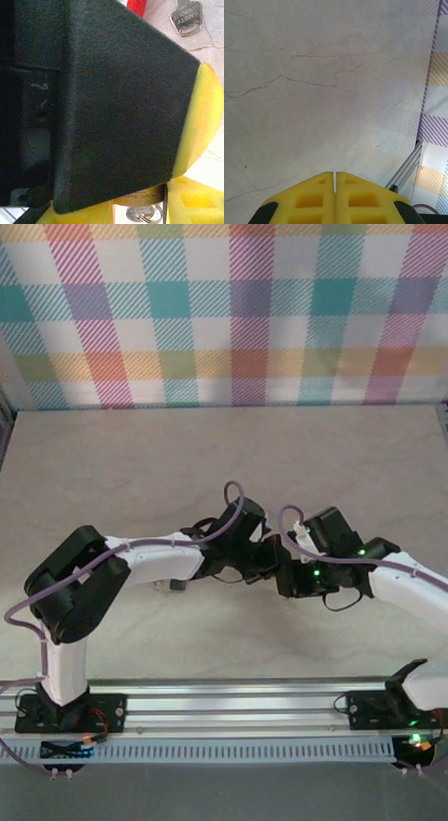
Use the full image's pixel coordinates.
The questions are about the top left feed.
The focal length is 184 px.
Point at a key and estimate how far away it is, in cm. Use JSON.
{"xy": [187, 18], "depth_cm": 13.8}
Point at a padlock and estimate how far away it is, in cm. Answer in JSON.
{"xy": [140, 199], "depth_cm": 7.9}
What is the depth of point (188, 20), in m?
0.138
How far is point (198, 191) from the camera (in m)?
0.070
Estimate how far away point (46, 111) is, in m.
0.046
